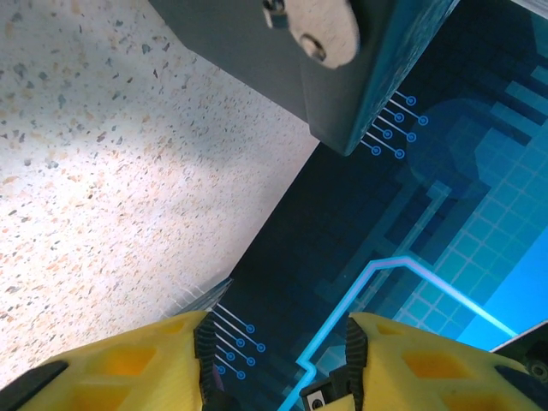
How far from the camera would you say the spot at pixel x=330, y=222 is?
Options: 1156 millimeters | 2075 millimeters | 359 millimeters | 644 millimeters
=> 644 millimeters
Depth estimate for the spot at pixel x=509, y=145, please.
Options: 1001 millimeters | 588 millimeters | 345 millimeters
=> 588 millimeters
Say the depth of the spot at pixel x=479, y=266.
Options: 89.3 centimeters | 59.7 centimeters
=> 59.7 centimeters
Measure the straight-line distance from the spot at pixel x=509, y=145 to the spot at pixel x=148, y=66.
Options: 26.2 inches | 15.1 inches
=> 26.2 inches
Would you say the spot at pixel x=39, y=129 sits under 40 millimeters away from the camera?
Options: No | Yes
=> No
